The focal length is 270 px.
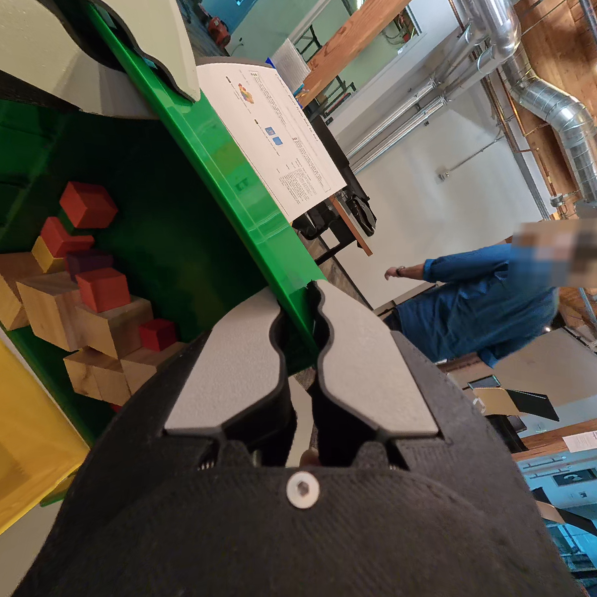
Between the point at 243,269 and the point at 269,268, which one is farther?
the point at 243,269

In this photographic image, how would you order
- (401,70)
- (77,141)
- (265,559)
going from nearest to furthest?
(265,559) → (77,141) → (401,70)

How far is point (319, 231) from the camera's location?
2329 millimetres

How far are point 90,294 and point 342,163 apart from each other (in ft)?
5.64

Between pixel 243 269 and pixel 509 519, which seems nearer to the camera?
pixel 509 519

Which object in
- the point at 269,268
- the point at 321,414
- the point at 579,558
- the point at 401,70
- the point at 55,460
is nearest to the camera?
the point at 321,414

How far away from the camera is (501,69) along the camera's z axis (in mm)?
2653

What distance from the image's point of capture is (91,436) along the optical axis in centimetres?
25.2

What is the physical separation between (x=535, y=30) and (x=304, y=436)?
437.8cm

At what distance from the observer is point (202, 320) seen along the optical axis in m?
0.23

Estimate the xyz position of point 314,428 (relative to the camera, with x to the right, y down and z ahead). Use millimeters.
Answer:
(46, 367, 751)

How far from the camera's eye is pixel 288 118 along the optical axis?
0.56m

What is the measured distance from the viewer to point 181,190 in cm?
21.0

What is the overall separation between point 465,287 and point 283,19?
18.636 feet

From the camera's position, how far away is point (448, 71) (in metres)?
3.10

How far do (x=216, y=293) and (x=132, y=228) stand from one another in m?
0.10

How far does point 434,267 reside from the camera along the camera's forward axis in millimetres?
1419

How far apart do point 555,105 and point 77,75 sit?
11.814 feet

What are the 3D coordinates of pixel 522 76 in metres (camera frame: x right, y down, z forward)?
(2.097, -2.076, 2.557)

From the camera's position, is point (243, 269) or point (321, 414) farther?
point (243, 269)

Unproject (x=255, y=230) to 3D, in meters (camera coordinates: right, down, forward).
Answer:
(-0.018, -0.027, 0.111)

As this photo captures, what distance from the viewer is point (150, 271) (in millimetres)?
238

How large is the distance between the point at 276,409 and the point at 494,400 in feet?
9.06
